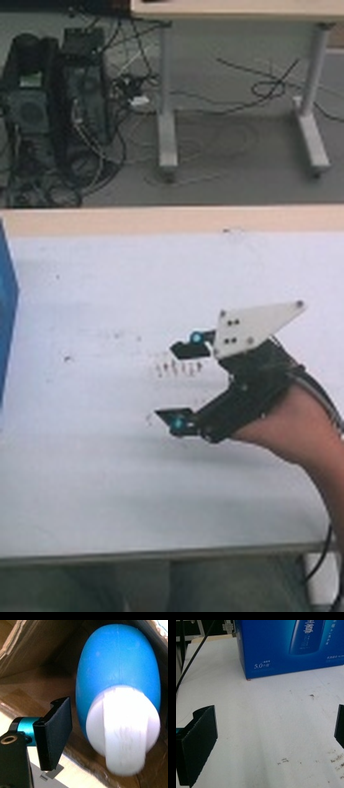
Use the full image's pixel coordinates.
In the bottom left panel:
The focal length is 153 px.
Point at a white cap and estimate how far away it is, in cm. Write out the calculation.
Position in the image: (122, 728)
Endpoints: (88, 712), (153, 745)
Apparent span = sqrt((153 - 88)^2 + (745 - 712)^2) = 73 px
Actual span ≈ 2.7 cm
Distance = focal length * actual span / apparent span = 153 * 2.7 / 73 = 5.7 cm
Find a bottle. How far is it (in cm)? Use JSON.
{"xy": [117, 672], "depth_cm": 6.4}
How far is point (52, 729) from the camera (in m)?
0.072
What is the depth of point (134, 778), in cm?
13.4
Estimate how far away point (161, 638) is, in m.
0.081
